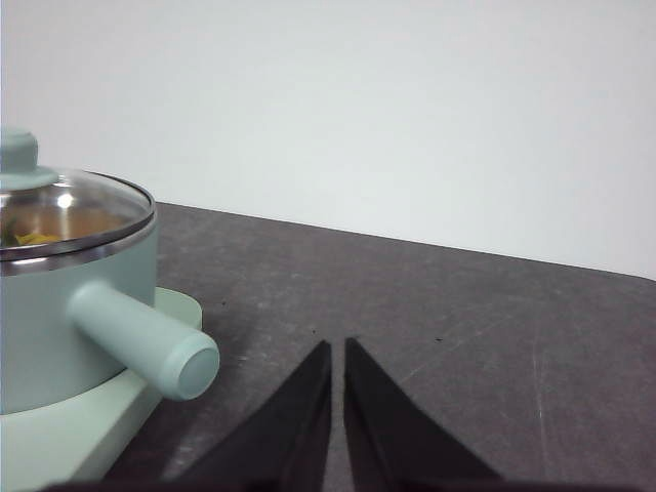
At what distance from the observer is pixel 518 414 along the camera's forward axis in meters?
0.380

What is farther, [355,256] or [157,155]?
[157,155]

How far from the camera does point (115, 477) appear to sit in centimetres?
27.8

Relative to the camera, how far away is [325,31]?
658 millimetres

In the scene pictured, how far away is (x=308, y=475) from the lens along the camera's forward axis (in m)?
0.085

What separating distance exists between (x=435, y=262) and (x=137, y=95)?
0.527 m

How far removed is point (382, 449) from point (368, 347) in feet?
1.238

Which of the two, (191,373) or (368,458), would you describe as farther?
(191,373)

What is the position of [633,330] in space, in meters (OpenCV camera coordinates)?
(0.353, 0.102, 0.551)

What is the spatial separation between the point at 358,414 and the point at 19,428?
0.223 metres

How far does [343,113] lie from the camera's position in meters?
0.694

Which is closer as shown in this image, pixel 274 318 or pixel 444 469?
pixel 444 469

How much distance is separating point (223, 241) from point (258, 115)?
208 mm

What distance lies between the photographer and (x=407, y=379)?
40.4cm

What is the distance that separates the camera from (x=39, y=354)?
237 mm

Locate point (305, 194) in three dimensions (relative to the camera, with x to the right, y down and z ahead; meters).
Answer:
(-0.049, -0.082, 0.748)

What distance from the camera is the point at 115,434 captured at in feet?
0.817
